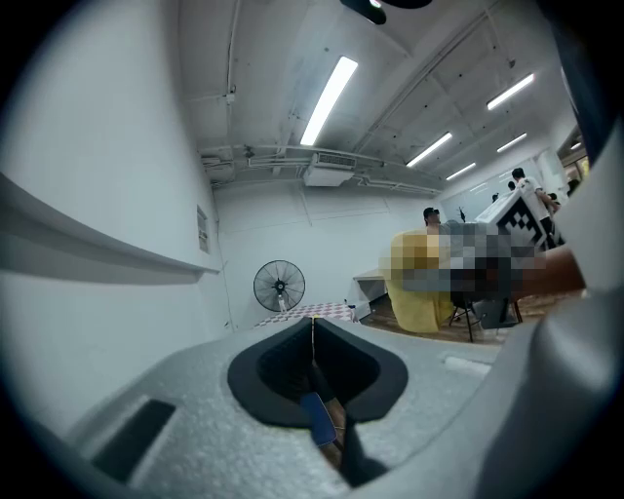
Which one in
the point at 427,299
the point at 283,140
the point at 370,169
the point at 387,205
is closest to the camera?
the point at 427,299

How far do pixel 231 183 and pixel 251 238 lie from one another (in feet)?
3.850

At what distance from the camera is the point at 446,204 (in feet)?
16.530

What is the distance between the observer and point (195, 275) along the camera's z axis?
150.5 centimetres

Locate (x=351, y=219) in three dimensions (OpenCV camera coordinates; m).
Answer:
(0.960, -0.671, 3.565)

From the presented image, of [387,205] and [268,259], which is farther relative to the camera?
[387,205]

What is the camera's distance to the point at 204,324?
1.364 m

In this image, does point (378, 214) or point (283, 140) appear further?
point (378, 214)

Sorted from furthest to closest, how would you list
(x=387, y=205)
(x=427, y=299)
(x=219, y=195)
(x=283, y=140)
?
(x=387, y=205) → (x=219, y=195) → (x=283, y=140) → (x=427, y=299)

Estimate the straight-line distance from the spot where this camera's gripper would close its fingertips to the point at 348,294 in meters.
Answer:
3.232

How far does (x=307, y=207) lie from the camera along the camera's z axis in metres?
3.199

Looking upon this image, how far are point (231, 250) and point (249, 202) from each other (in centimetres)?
103.2

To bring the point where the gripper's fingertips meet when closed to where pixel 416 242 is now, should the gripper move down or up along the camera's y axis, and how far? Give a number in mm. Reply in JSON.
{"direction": "up", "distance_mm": 59}

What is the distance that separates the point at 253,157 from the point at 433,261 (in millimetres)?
2884

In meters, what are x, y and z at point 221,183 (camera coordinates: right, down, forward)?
(-1.742, -1.209, 2.438)

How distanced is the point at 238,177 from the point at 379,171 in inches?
144.30

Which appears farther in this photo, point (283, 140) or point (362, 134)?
point (362, 134)

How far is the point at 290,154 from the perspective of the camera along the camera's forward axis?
101.73 inches

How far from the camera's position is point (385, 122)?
2373 mm

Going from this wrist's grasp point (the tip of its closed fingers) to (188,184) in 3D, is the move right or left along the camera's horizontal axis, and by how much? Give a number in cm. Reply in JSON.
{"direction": "left", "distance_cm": 136.0}

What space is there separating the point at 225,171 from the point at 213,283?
6.203ft

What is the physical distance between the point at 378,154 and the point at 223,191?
3.940 metres

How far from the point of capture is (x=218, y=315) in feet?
5.917

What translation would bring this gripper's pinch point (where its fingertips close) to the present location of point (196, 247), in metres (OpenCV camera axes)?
(-1.252, -0.049, 1.229)

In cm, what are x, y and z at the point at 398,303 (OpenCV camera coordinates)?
(12.7, 8.5, 19.4)

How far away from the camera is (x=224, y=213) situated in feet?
8.298

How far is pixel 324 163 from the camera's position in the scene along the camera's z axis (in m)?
2.576
